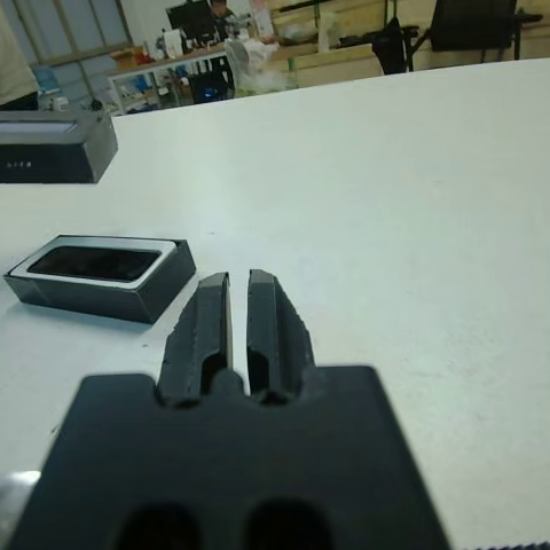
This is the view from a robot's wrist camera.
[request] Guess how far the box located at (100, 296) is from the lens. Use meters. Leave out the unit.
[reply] 0.175
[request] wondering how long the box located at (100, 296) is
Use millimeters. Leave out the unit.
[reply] 107
